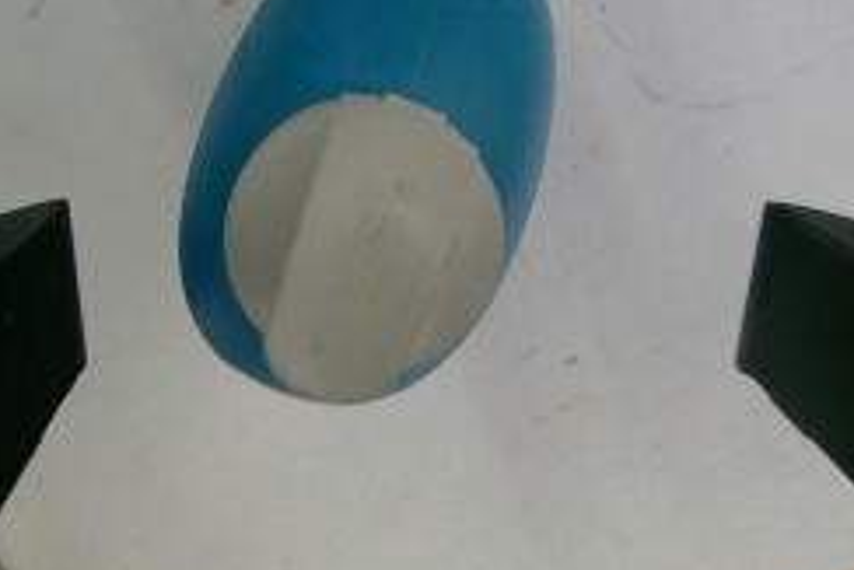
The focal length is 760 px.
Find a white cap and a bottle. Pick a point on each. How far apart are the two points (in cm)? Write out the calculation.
White cap: pixel (369, 250), depth ≈ 8.1 cm
Bottle: pixel (369, 145), depth ≈ 8.4 cm
Offset in the image plane ≈ 1.1 cm
Depth offset = 8.4 - 8.1 = 0.3 cm
Distance = sqrt(offset in the image plane^2 + depth offset^2) = sqrt(1.1^2 + 0.3^2) = 1.1 cm
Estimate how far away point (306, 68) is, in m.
0.105
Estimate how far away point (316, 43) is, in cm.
10.7
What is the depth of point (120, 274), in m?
0.279
